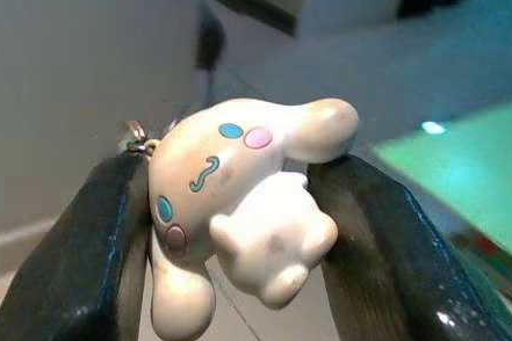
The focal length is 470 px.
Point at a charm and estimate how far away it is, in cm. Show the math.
Position in the image: (225, 201)
Edges: (153, 220), (332, 220)
Size in pixels = 332 - 153 = 179 px
True size ~ 3.1 cm
Distance = focal length * true size / size in pixels = 470 * 3.1 / 179 = 8.1 cm
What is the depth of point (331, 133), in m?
0.085
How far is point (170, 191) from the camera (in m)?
0.083
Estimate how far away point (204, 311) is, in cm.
8.4
